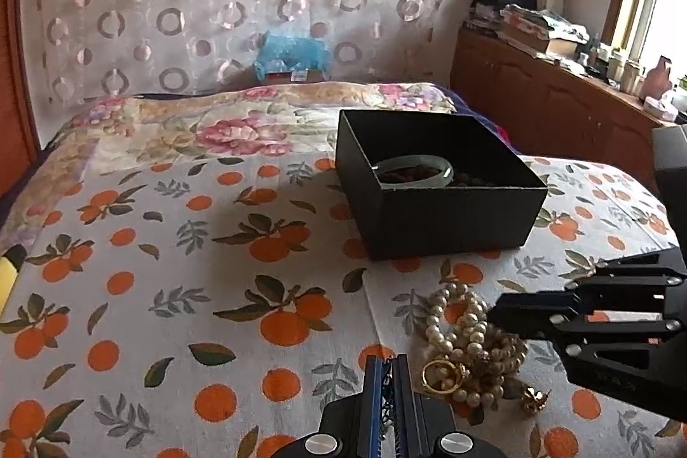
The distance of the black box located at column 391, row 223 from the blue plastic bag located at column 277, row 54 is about 1928 mm.
